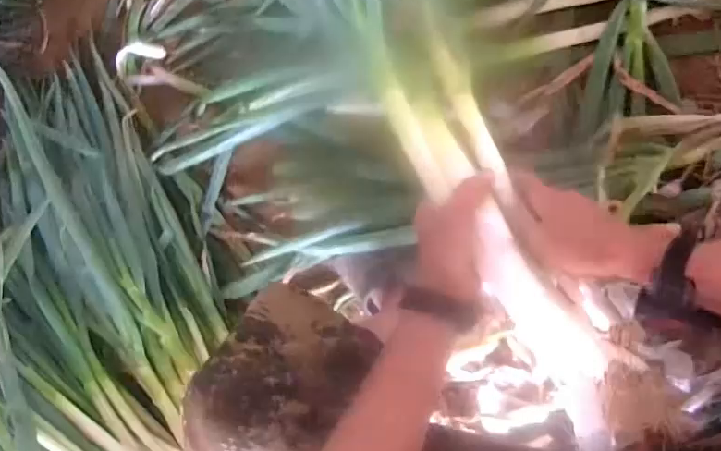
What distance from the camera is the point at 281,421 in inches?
16.29

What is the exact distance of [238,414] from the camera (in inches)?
15.96

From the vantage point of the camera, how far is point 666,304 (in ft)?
1.284

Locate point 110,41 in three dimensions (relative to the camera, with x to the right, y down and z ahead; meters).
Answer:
(-0.498, -0.320, 0.979)

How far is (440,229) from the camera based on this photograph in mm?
487

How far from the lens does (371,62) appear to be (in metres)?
0.625

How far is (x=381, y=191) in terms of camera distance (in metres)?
0.789

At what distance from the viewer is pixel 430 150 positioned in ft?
1.776

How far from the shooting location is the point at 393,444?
39.2cm

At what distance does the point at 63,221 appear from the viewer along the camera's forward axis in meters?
0.765

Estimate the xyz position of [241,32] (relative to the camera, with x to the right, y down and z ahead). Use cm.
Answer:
(-20.9, -31.1, 90.1)

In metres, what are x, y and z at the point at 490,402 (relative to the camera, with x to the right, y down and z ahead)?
(0.186, 0.277, 0.830)

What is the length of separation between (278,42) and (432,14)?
0.372 meters
